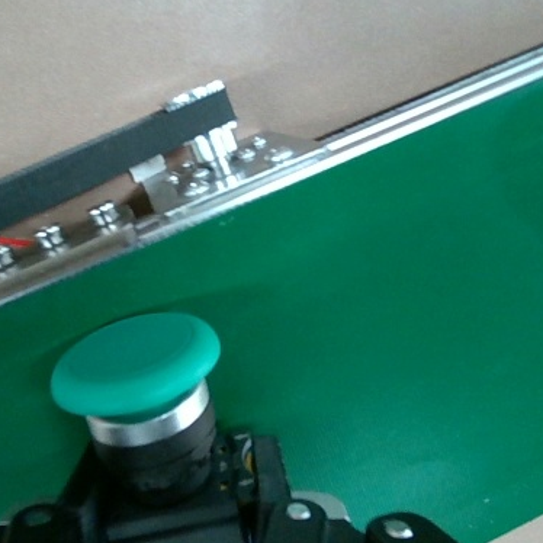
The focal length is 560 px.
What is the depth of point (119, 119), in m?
0.198
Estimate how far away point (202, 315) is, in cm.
15.1
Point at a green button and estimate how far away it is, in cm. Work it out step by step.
Pixel: (143, 362)
Endpoints: (54, 372), (216, 359)
Apparent size = √((216 - 54)² + (372 - 359)²) = 163 px
Actual size ≈ 3.9 cm
Distance = focal length · actual size / apparent size = 560 · 3.9 / 163 = 13.4 cm
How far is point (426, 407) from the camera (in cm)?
17.5
